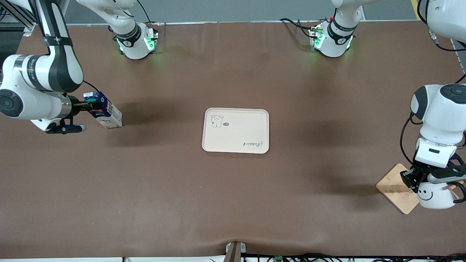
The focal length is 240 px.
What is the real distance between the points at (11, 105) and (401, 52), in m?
1.632
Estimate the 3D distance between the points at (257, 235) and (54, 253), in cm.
81.5
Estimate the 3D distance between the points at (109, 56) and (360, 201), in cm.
140.9
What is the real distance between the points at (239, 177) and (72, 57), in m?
0.736
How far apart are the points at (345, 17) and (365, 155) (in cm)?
61.0
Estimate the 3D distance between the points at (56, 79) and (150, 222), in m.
0.650
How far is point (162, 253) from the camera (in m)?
0.955
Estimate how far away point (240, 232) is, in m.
0.965
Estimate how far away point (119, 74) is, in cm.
125.4
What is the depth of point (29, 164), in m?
1.091
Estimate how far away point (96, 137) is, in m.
1.129
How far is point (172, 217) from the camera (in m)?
1.005
